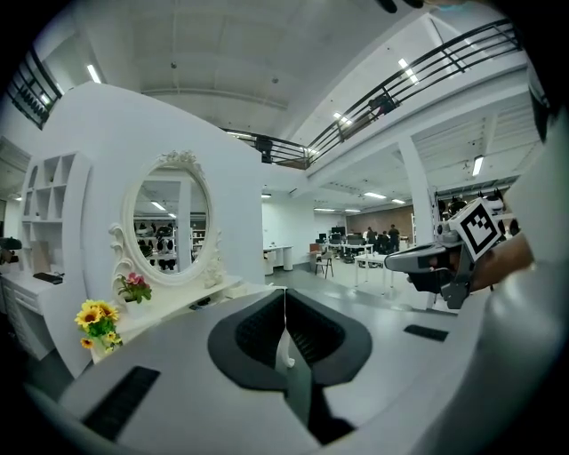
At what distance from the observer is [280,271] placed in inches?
162.78

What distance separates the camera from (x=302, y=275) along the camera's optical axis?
153.90 inches

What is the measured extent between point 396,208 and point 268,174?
5.325m

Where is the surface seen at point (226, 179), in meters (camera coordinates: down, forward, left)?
(-0.422, 1.150, 0.530)

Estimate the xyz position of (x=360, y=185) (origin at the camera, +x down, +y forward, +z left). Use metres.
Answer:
(-1.288, 3.847, -2.449)

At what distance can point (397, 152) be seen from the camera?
1.737 m

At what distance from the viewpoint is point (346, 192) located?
4112mm

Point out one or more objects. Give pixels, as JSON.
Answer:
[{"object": "mirror", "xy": [169, 217]}]

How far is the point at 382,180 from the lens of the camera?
322.7 centimetres

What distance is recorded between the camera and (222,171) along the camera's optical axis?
113.7 centimetres

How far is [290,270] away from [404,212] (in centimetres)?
518.6

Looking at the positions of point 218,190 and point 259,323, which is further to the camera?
point 218,190

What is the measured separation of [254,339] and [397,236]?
20.021ft

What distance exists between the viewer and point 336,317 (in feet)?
0.204

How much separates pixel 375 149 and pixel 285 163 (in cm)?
231.7

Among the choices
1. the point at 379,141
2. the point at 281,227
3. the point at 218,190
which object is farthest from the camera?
the point at 281,227

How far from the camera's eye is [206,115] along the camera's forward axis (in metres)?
3.793

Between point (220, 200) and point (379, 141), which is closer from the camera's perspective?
point (220, 200)
